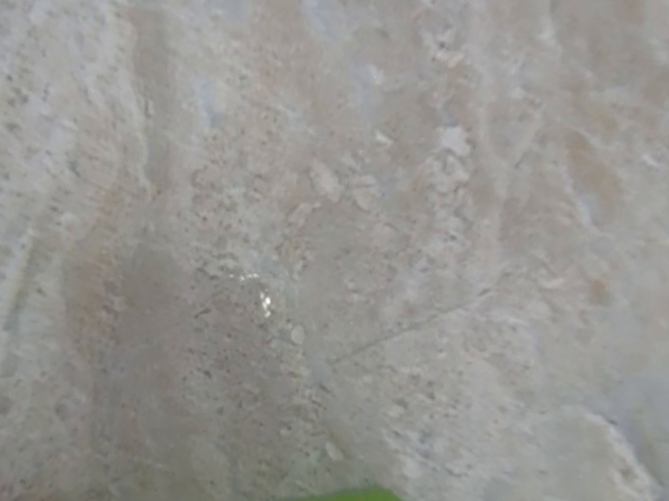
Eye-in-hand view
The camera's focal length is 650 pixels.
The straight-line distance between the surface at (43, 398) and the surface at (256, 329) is 3.7 cm.
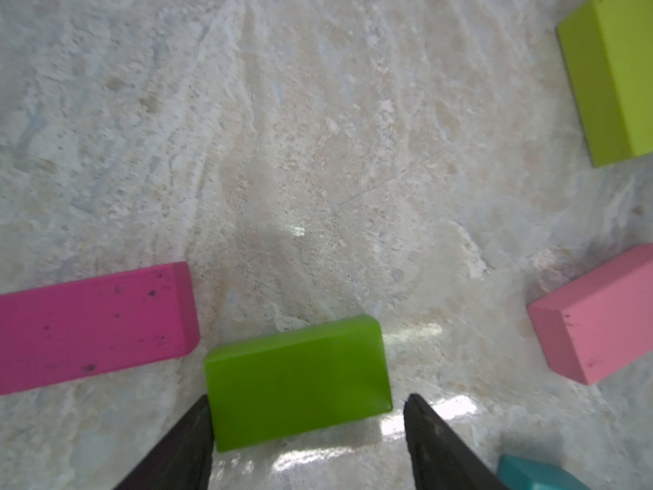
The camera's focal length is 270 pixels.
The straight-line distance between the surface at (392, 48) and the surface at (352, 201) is 6.1 cm.
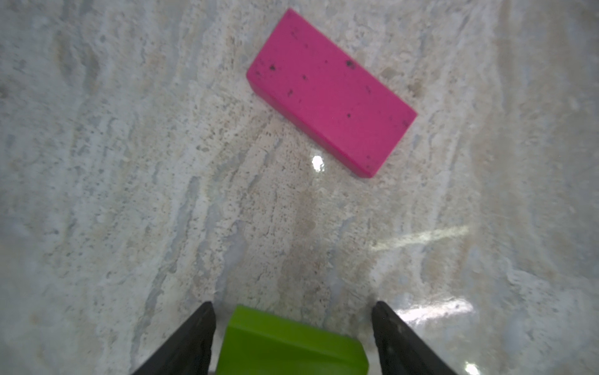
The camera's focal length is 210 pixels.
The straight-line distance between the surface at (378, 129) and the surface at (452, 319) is 8.9 cm.
